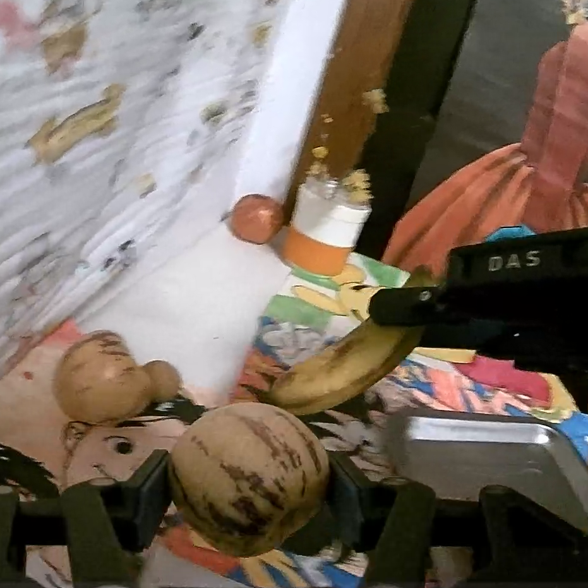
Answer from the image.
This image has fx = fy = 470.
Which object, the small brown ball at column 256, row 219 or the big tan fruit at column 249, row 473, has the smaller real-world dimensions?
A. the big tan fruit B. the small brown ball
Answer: A.
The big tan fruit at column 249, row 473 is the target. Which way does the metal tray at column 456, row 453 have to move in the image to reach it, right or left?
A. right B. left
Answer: B.
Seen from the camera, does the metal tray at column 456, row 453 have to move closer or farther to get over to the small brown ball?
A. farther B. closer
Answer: A.
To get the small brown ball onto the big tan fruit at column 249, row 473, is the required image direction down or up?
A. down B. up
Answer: A.
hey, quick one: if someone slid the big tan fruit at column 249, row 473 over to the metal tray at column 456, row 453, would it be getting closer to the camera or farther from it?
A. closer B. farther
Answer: B.
